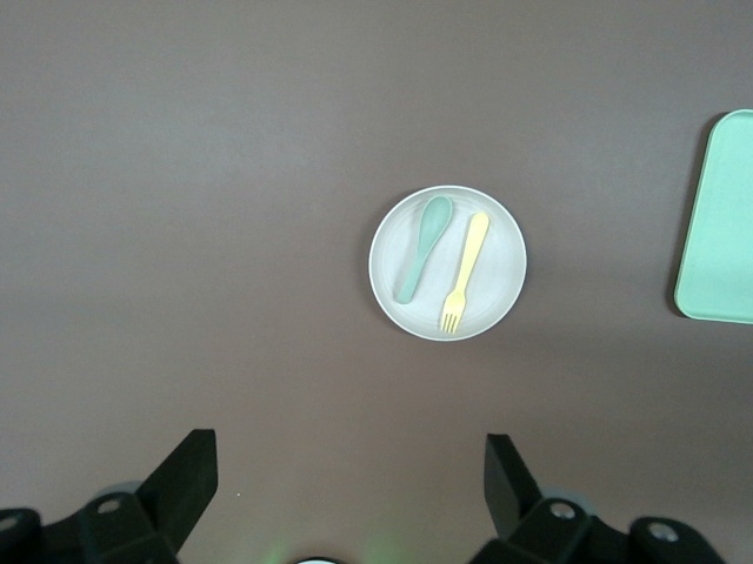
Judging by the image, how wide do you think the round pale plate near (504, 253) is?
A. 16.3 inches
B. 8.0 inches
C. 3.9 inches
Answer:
B
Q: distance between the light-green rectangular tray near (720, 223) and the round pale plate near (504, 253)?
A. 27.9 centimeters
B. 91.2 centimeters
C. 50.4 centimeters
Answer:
A
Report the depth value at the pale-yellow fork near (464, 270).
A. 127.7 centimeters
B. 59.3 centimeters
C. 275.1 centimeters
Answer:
B
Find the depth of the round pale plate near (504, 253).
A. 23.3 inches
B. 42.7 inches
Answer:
A
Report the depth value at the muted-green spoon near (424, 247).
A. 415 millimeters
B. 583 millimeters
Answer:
B
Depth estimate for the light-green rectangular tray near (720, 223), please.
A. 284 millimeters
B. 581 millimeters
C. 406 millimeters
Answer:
B
